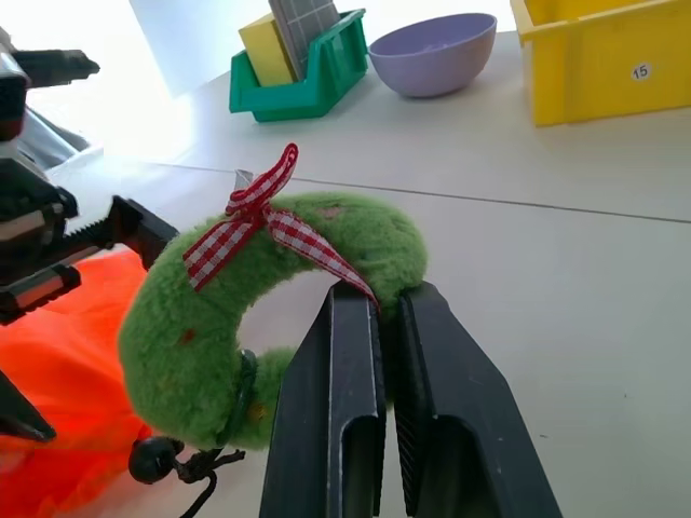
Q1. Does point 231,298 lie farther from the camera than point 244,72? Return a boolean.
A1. false

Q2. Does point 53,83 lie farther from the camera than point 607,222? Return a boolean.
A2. false

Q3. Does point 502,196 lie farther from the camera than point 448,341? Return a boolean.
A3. true

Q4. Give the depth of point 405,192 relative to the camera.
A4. about 32.3 centimetres

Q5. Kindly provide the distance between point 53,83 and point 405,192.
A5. about 22.6 centimetres

